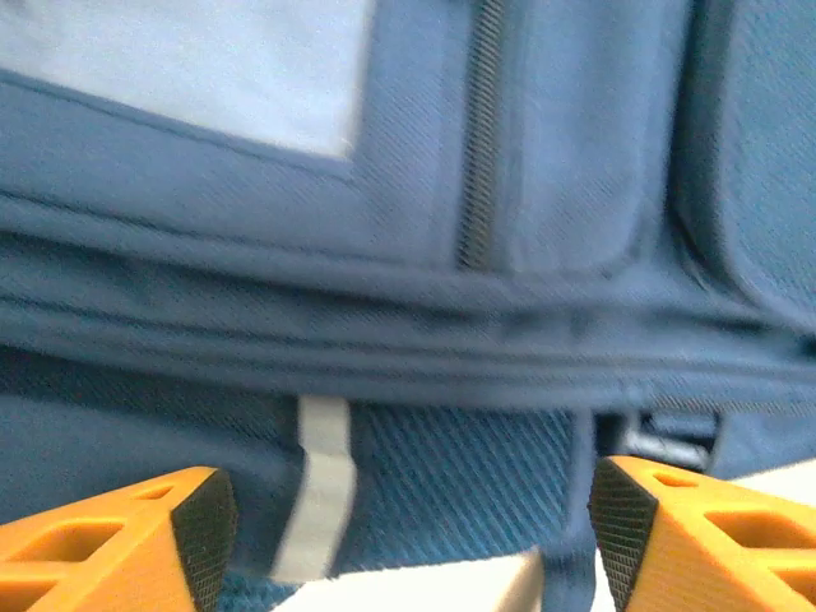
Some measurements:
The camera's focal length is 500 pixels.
L/R of the zipper seen at (474,245) w.r.t. gripper:
right
gap fingertips the bag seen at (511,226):
0.05 metres
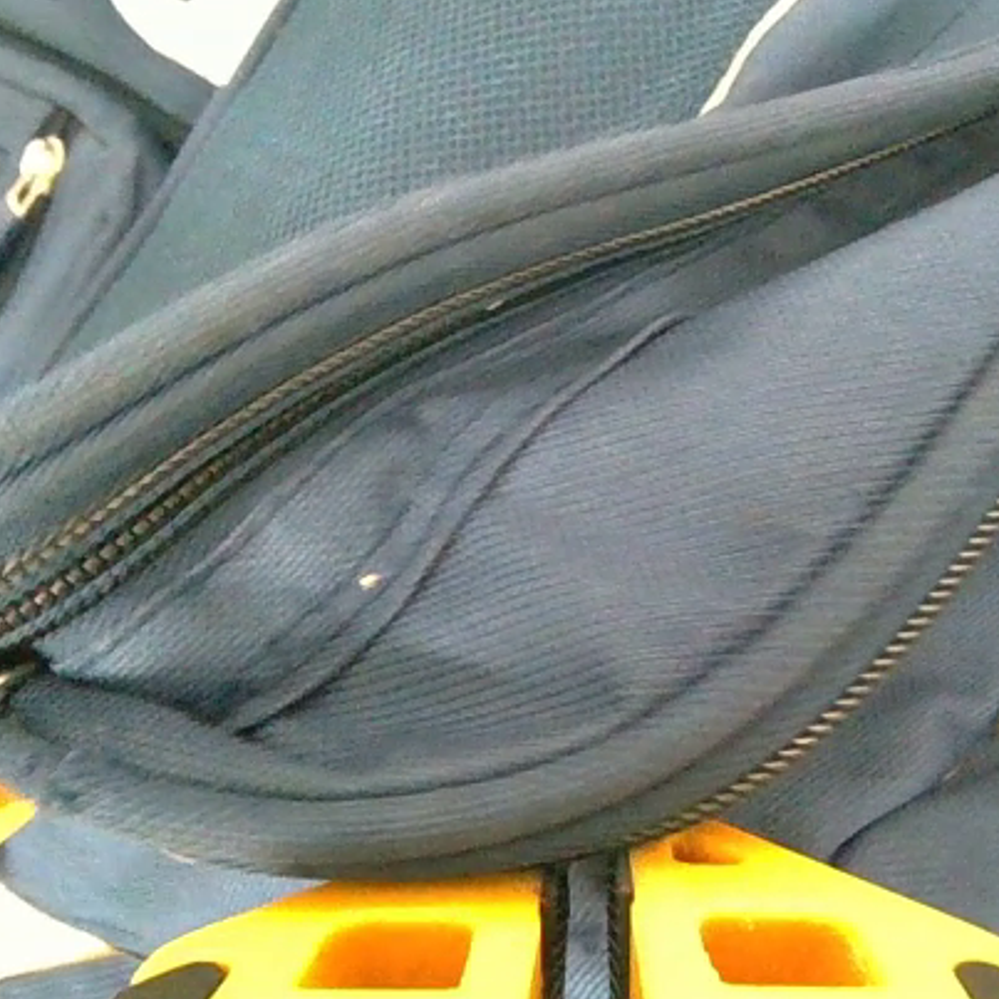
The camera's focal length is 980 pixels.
L/R of the bag seen at (752,368) w.r.t. gripper:
right
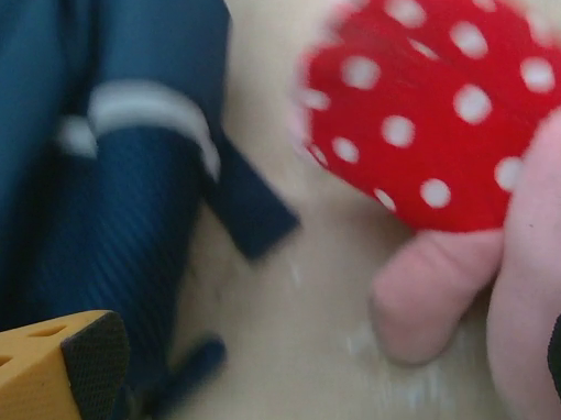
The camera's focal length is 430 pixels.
L/R of the blue fabric seen at (92,6) w.r.t. gripper:
left
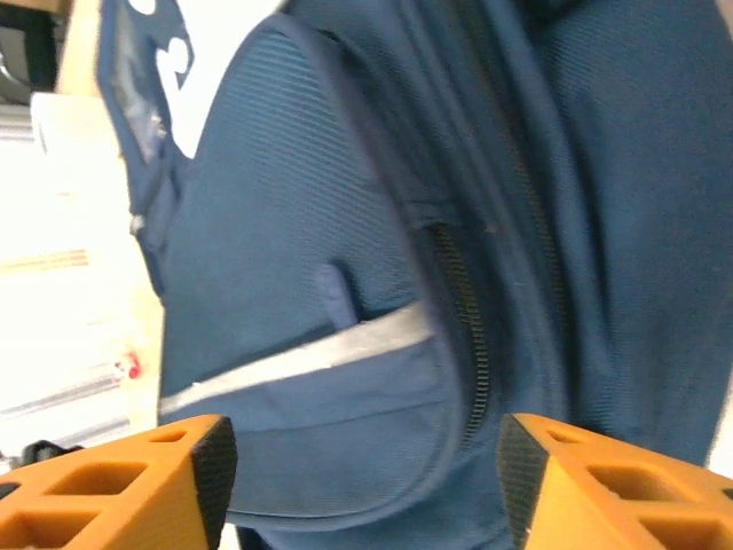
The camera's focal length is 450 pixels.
L/R of the zipper seen at (454,266) w.r.t. gripper:
right
